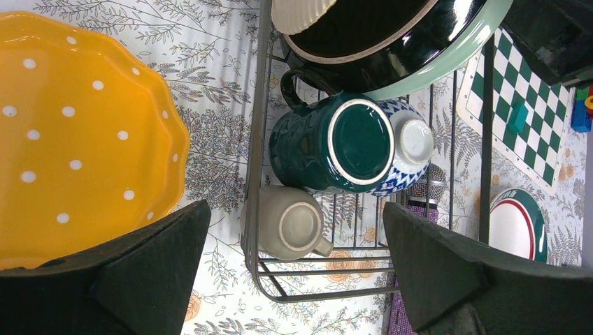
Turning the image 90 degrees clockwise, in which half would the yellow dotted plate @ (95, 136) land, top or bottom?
top
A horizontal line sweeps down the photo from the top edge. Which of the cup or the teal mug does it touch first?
the teal mug
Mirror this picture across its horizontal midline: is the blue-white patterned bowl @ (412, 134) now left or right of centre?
right
